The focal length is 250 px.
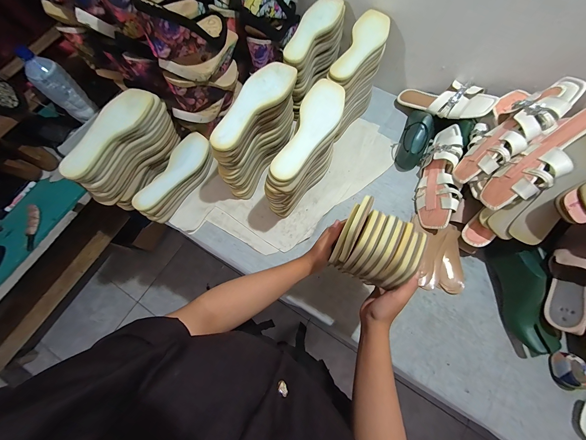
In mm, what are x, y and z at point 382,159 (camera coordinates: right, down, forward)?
(246, -167, 686)

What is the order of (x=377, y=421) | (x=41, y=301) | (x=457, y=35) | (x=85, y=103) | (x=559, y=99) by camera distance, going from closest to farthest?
(x=377, y=421) → (x=559, y=99) → (x=457, y=35) → (x=85, y=103) → (x=41, y=301)

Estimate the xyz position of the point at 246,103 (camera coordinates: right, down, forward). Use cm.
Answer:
(-9.0, -22.7, 48.3)

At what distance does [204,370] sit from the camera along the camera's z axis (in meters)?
0.232

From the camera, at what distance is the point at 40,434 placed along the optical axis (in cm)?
15.0

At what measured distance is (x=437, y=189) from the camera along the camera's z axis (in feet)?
1.960

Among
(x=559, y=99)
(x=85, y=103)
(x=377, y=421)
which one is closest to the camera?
(x=377, y=421)

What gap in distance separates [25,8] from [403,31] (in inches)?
38.36

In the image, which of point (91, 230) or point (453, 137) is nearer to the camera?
point (453, 137)

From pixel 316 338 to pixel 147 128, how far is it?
1057mm

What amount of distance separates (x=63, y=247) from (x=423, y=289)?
143.2cm

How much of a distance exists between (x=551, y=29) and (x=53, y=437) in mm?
880

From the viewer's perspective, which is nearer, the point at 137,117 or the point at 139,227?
the point at 137,117

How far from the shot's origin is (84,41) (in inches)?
22.19

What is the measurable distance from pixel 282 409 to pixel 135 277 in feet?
4.494

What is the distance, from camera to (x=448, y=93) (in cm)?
62.1

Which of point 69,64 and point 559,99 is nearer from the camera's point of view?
point 559,99

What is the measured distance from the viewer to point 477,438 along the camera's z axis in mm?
1042

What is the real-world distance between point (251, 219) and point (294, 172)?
22.5 centimetres

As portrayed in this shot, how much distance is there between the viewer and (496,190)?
0.513 metres

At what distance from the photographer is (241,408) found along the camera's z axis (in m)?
0.215

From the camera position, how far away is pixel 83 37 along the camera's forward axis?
0.554 meters

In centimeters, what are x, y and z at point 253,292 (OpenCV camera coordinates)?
(-6.5, 11.8, 40.6)
